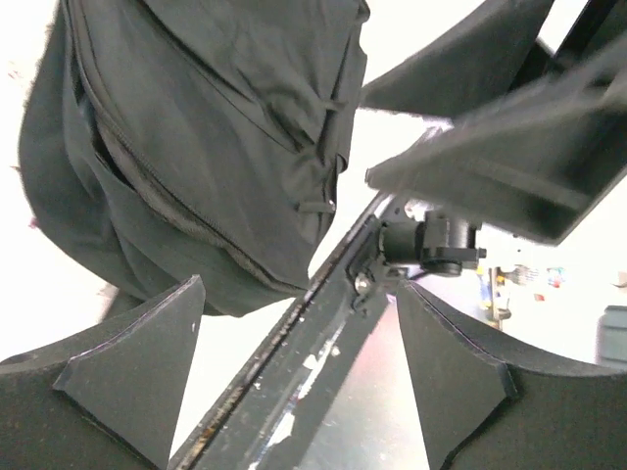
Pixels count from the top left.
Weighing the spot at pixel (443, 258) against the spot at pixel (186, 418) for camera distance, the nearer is the spot at pixel (186, 418).
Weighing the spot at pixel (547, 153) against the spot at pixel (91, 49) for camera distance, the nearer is the spot at pixel (547, 153).
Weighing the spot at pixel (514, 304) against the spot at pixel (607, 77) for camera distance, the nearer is the spot at pixel (607, 77).
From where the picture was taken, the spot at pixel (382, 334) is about 576 mm away.
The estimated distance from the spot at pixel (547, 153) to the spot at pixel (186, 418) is 329 mm.
